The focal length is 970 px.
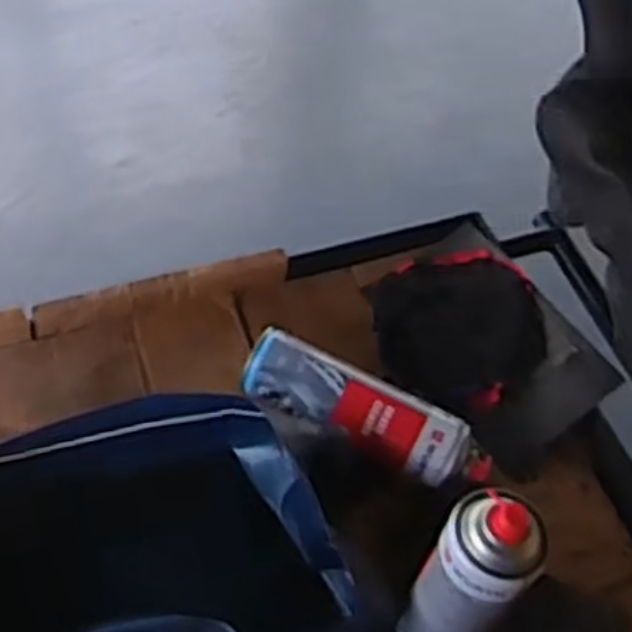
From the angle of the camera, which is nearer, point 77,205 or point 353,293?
point 353,293

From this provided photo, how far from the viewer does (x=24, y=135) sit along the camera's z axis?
92.82 inches

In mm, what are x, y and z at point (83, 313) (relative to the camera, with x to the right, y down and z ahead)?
(-224, -2, 923)

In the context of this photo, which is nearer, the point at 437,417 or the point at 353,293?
the point at 437,417

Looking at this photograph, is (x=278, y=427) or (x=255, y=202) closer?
(x=278, y=427)

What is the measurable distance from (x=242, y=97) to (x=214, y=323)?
1.59 m

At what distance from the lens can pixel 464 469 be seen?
877 mm

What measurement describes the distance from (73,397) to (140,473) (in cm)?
9.9

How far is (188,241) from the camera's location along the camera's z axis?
6.418ft

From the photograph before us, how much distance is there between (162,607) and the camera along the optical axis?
34.24 inches

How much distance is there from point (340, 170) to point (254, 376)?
1.28 meters

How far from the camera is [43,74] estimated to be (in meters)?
2.54

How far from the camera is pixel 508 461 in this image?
3.030ft

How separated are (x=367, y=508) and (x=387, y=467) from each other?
4.7 cm

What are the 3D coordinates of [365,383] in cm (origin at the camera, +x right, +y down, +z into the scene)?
(4.3, 6.0, 87.5)

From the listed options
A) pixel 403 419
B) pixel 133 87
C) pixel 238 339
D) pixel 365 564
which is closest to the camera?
pixel 365 564

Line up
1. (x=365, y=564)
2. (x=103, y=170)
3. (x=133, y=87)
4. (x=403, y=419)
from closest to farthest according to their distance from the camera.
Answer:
(x=365, y=564), (x=403, y=419), (x=103, y=170), (x=133, y=87)

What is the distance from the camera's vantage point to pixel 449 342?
0.96m

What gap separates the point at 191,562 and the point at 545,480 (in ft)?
1.08

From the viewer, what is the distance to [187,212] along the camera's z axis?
2.00m

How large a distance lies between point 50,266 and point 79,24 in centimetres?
91.7

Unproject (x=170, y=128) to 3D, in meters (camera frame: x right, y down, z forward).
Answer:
(-0.376, -0.483, 2.489)

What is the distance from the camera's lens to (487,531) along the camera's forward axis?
65.6 centimetres
